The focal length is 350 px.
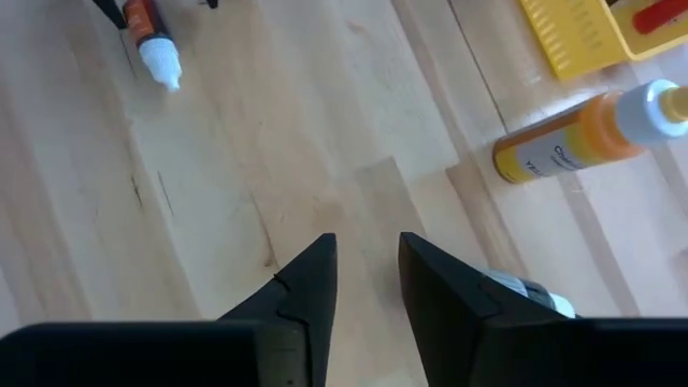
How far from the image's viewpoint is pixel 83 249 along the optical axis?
168 mm

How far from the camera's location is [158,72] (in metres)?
0.176

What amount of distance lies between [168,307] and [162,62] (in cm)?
12.3

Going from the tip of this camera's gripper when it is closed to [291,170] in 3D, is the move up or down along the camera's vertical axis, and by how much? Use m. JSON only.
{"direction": "up", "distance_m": 0.031}

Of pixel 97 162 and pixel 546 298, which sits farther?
pixel 546 298

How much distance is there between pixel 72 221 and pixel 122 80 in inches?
3.03

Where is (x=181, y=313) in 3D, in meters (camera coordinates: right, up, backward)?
(-0.080, -0.061, -0.174)

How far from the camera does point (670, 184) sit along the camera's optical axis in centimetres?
27.3

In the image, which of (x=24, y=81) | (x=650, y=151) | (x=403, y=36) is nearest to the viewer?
(x=24, y=81)

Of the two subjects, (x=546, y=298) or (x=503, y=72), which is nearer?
(x=546, y=298)

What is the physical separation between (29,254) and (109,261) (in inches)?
1.32

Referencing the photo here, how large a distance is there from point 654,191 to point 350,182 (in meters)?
0.244

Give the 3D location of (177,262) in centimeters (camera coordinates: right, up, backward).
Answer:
(-8.4, -3.6, -17.7)

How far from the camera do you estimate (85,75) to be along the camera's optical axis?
18.0 centimetres

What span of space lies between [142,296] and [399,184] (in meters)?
0.151

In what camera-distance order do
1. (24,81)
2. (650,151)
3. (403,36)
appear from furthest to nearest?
(650,151)
(403,36)
(24,81)

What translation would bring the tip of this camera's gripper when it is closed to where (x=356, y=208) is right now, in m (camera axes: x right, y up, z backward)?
(-0.002, 0.009, -0.097)

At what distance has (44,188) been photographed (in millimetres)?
168

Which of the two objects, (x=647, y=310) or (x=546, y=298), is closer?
(x=546, y=298)

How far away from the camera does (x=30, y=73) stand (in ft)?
0.571

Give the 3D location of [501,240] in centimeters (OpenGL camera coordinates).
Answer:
(10.4, -3.1, -22.7)

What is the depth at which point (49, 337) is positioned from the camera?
0.035 metres

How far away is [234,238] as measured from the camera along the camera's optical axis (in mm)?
186

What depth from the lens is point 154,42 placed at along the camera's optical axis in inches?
6.87

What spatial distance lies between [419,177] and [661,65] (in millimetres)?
253

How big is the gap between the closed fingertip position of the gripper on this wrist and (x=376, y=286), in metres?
0.099

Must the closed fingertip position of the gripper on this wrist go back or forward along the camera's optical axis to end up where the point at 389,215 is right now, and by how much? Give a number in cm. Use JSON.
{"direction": "forward", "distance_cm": 10.1}
